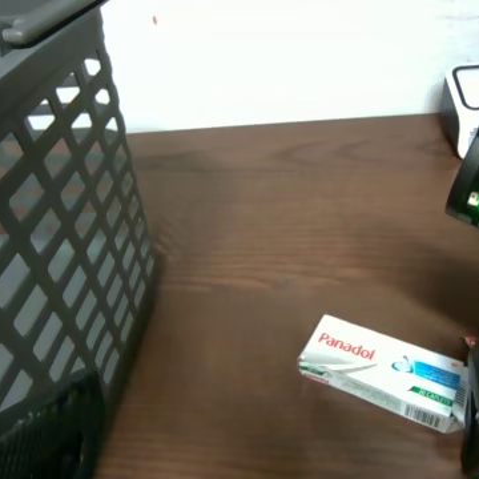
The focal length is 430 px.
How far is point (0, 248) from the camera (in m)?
0.197
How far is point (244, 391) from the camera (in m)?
0.354
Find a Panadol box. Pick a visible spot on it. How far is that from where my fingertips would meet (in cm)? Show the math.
Where the fingertips would meet: pixel (297, 393), depth ≈ 9.5 cm
Panadol box: pixel (401, 377), depth ≈ 33.0 cm
Ahead = object depth - fingertip depth = 33.0 - 9.5 = 23.5 cm
Right of the fingertips ≈ 7.7 cm
Down from the fingertips ≈ 7.1 cm
Straight-line distance = √(ahead² + right² + down²) = √(23.5² + 7.7² + 7.1²) = 25.7 cm
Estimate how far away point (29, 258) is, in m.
0.216
